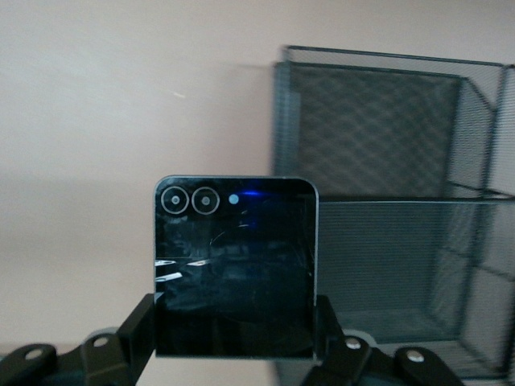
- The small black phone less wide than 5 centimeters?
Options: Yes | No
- No
